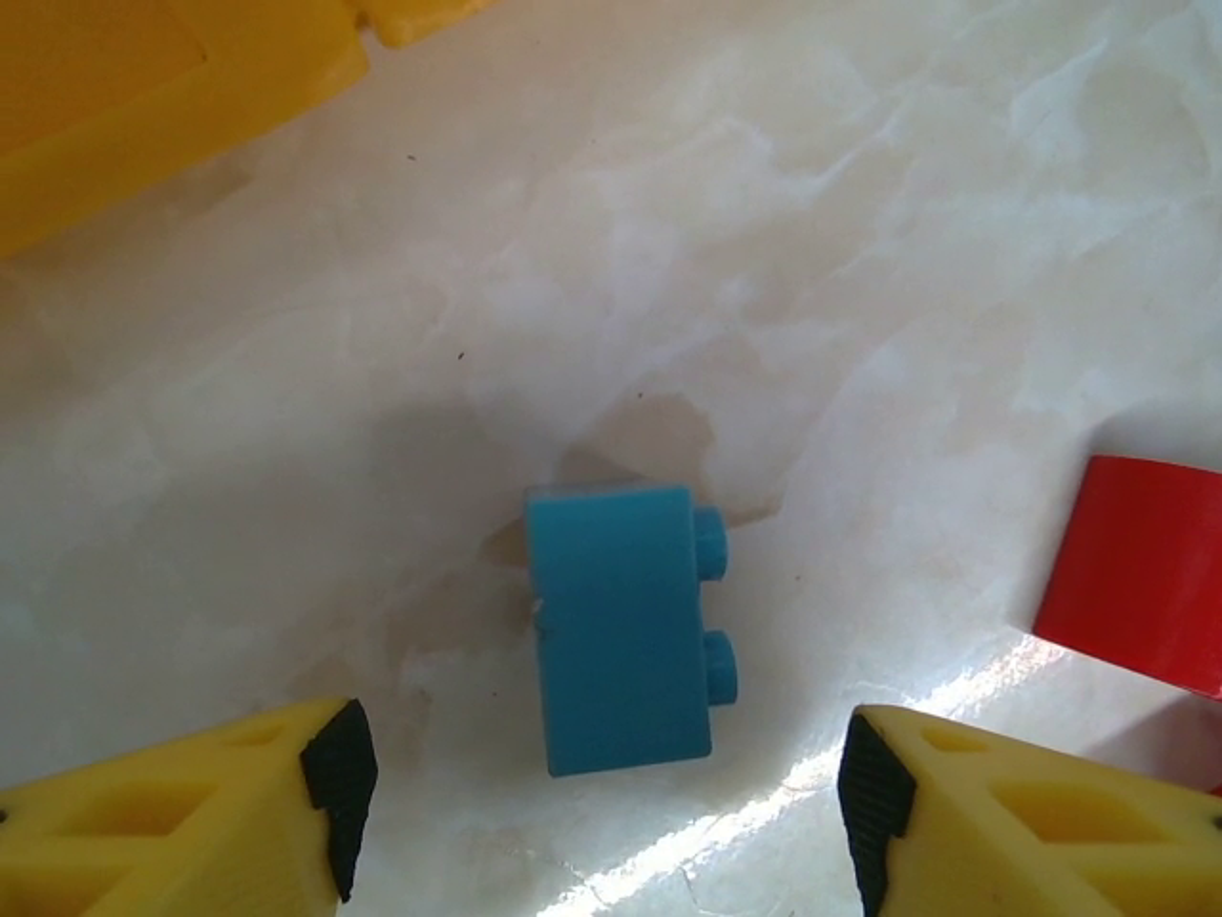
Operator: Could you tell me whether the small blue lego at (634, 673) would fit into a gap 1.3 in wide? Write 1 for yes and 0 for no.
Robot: 1
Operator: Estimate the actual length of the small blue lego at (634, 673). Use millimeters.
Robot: 32
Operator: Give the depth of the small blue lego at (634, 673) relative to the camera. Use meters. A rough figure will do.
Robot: 0.09
